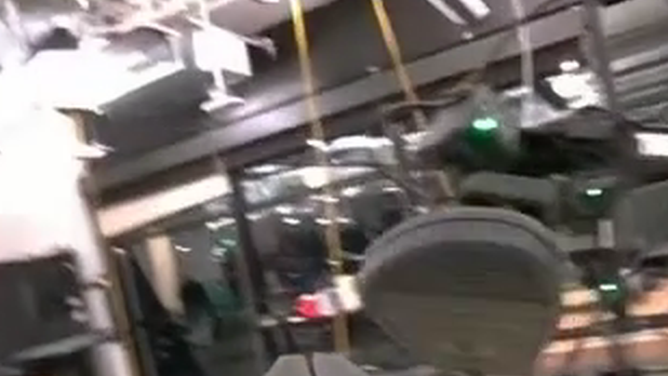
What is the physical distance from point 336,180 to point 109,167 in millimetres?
1929

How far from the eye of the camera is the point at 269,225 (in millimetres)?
5453

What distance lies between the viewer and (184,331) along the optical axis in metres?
5.505

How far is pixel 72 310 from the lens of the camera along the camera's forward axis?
4245 millimetres

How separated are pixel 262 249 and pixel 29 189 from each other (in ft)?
6.073

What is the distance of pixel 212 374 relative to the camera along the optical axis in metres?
5.457

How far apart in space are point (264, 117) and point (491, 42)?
69.37 inches

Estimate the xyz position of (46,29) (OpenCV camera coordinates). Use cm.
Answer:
(-184.0, -101.5, 439.2)

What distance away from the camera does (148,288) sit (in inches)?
219.35

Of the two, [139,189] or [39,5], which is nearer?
[39,5]

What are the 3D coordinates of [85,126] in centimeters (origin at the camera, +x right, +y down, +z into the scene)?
(-208.0, -51.6, 570.9)

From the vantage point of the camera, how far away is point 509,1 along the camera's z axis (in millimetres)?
5311

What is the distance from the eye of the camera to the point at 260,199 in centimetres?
549.0

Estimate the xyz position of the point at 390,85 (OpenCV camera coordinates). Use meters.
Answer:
(0.397, -0.759, 5.478)

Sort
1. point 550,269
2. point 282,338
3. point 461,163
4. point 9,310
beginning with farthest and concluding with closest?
point 282,338
point 9,310
point 461,163
point 550,269

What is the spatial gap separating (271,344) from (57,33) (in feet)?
8.834

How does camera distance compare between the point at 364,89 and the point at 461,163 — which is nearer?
the point at 461,163

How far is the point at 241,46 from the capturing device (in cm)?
559.7

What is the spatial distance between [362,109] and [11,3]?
258.4 centimetres

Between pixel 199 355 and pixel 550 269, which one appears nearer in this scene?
pixel 550 269

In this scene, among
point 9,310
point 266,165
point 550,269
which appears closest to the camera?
point 550,269

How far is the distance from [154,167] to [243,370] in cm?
181.1

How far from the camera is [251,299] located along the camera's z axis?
540.3 centimetres
